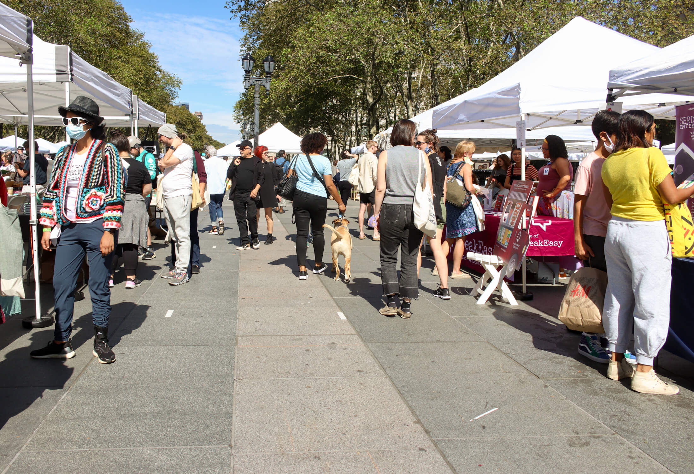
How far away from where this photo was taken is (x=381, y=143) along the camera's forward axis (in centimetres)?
1241

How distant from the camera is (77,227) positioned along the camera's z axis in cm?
390

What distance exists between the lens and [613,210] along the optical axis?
3779mm

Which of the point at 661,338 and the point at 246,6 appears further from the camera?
the point at 246,6

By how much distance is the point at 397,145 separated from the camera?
5.34 m

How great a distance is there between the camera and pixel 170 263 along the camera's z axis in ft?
27.4

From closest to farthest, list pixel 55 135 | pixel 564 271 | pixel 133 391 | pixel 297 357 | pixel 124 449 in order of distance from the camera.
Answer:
pixel 124 449, pixel 133 391, pixel 297 357, pixel 564 271, pixel 55 135

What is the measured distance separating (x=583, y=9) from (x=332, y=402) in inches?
746

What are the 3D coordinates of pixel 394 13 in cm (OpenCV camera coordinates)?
(230, -1076, 2547)

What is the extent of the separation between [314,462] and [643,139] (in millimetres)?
3012

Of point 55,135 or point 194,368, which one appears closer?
point 194,368

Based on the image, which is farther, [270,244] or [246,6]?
[246,6]

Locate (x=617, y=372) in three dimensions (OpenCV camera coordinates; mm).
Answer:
(1991, 999, 3904)

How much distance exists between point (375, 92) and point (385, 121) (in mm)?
11727

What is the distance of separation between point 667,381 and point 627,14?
60.9 ft

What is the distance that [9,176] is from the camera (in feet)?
43.7

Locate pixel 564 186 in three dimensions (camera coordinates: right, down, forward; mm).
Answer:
(2543, -593, 6203)

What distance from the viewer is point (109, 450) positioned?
277cm

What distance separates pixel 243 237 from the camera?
9883 mm

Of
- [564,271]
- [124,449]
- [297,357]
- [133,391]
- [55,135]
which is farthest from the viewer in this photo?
[55,135]

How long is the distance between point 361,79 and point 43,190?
2203cm

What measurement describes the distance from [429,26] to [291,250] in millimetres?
16921

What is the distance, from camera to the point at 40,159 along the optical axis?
26.1 ft
